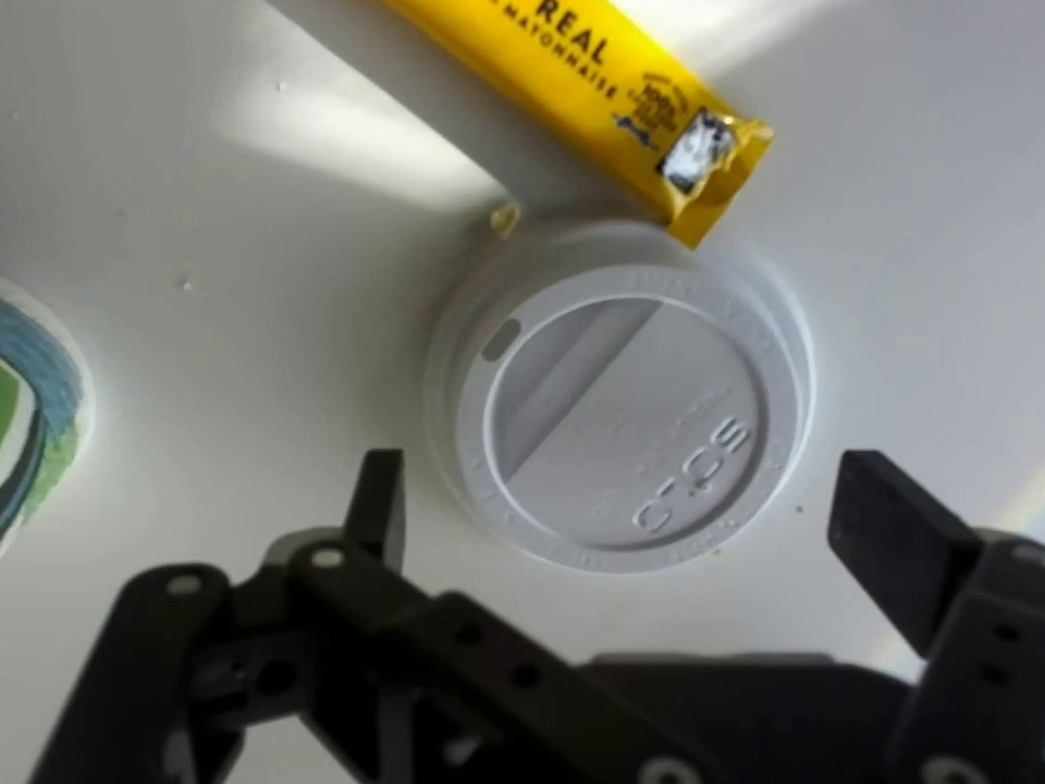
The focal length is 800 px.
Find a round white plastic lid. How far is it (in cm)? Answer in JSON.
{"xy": [635, 414], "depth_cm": 19.2}
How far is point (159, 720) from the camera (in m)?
0.084
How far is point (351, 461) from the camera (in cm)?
20.3
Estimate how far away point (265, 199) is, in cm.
17.9
